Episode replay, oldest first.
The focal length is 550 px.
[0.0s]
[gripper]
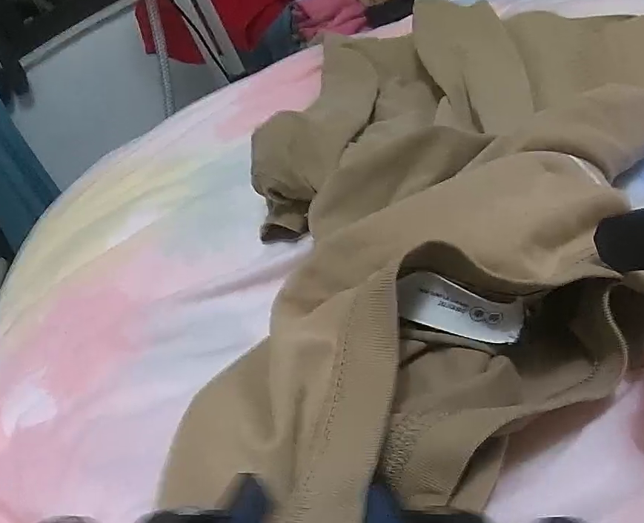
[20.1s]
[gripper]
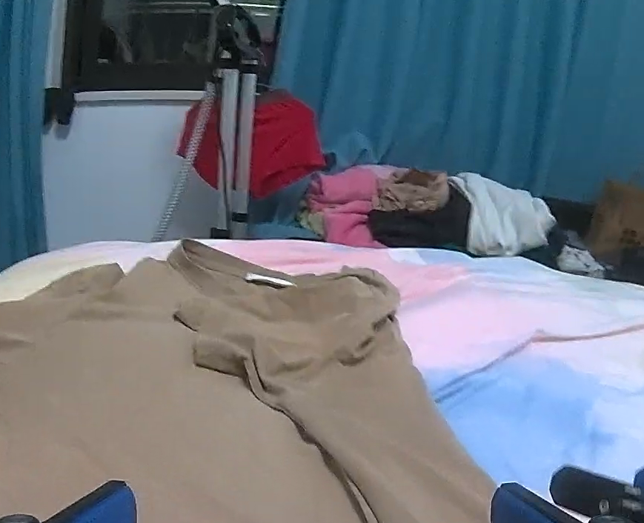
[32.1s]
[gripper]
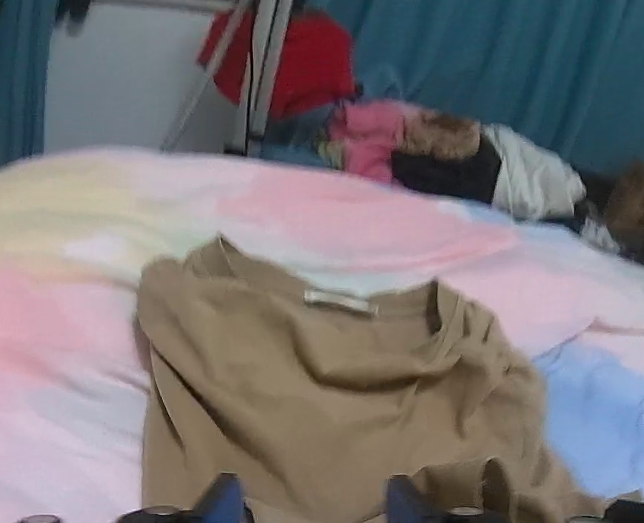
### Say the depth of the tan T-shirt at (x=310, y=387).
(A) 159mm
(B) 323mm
B

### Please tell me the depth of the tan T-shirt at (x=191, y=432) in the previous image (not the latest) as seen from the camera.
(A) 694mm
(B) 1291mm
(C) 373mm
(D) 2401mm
C

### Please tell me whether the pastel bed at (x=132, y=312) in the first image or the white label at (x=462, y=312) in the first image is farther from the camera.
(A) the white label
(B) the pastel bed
B

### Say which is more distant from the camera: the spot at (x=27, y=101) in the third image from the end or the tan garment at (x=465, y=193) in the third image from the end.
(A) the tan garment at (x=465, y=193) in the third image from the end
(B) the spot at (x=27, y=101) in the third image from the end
B

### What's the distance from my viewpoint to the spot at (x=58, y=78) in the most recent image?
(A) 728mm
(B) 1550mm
B

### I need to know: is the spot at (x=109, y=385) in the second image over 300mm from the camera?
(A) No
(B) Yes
B

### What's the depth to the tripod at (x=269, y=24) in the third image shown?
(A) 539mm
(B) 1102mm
B

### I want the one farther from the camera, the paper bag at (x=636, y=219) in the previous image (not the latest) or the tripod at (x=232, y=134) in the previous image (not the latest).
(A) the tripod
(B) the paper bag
B

